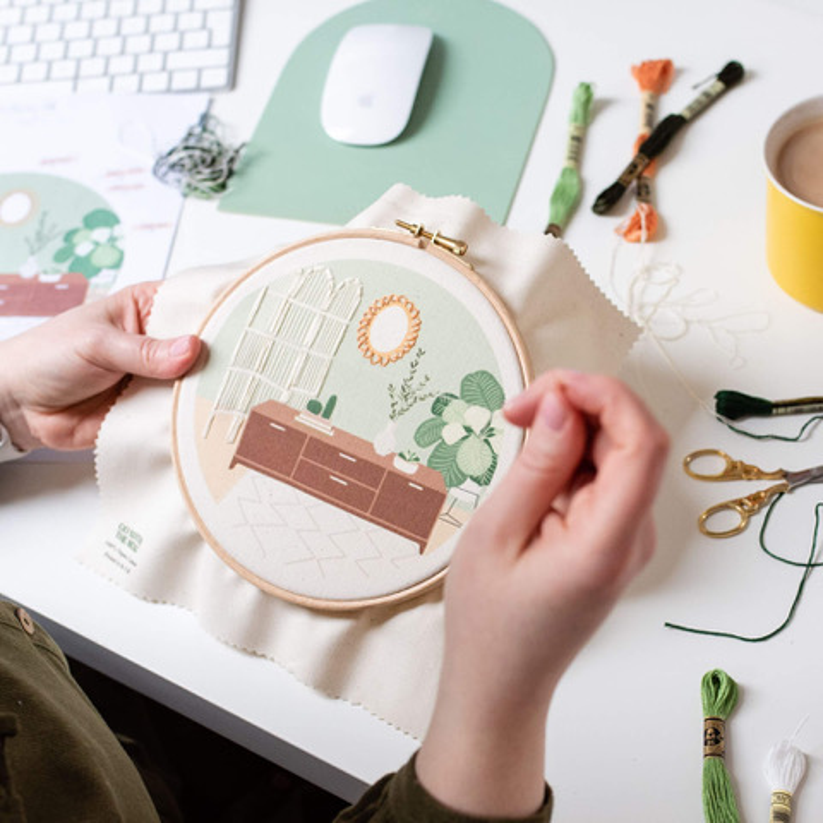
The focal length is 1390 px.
Measured from the camera, the white computer mouse at 374,83 is 83.6 centimetres away.
Of the gold hoop hardware and the light green floss skein at 571,165, the one sitting further away is the light green floss skein.
From the viewpoint of this photo, the wooden embroidery hoop at 384,235 is 69.1 centimetres away.
Between the point at 597,246 and the point at 564,702, the one lying at greater depth is the point at 597,246.
